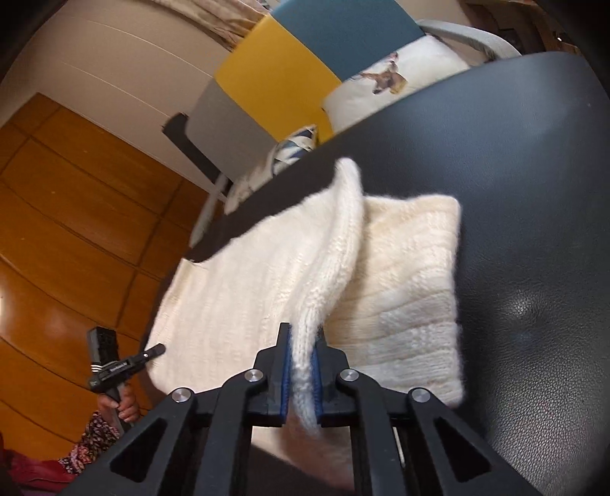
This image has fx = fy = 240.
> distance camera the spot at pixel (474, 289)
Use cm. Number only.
11.4
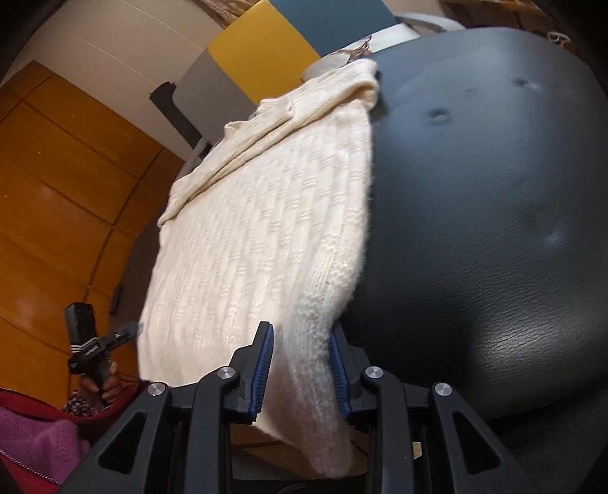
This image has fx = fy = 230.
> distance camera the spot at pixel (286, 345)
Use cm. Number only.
11.8
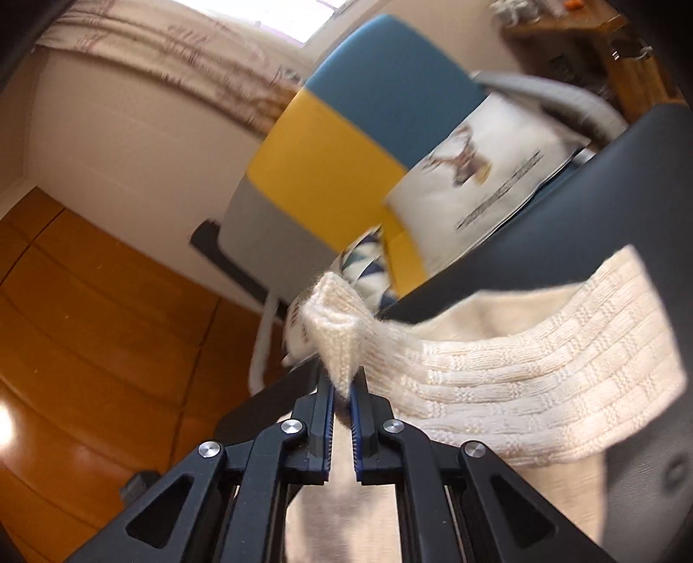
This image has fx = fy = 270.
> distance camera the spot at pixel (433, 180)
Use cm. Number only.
56.3
